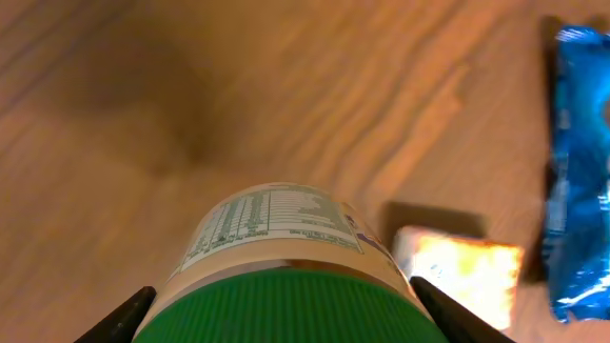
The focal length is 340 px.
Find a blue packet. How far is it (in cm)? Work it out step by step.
Location: (586, 167)
Endpoints: (578, 25), (578, 320)
Size in the image = 320 − 25 = 295 px
True size ≈ 19.9 cm
Depth = focal length × true size ÷ size in the image = 340 × 19.9 ÷ 295 = 22.9 cm
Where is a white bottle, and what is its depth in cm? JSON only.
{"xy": [280, 237], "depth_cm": 7.1}
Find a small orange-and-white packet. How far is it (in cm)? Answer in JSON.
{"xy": [460, 267], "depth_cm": 19.8}
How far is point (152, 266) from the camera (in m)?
0.200
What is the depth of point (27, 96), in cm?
18.2
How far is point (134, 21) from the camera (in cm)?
18.9
